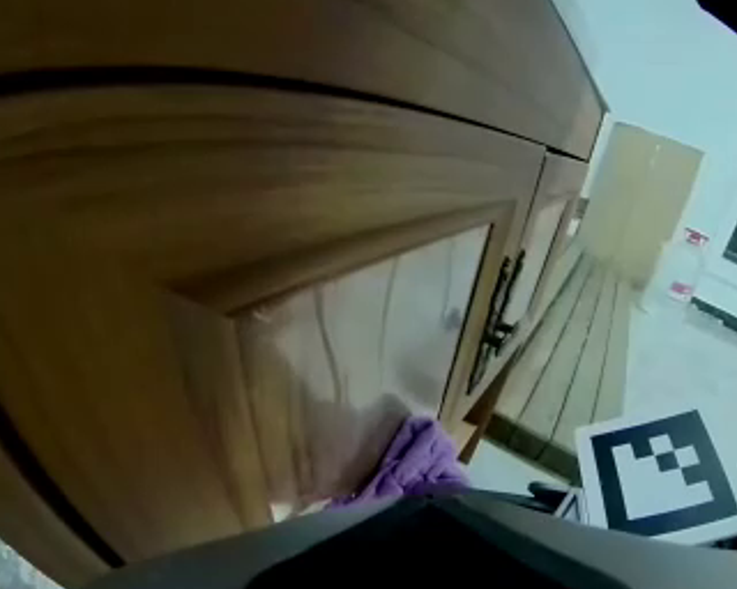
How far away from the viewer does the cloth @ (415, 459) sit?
Around 8.2 in.

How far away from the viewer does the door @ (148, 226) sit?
Around 2.1 in.

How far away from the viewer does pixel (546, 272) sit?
Around 18.8 in.

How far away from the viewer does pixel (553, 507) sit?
Around 4.9 in.

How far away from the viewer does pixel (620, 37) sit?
Around 63.3 in.

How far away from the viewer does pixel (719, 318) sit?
Around 64.2 in.

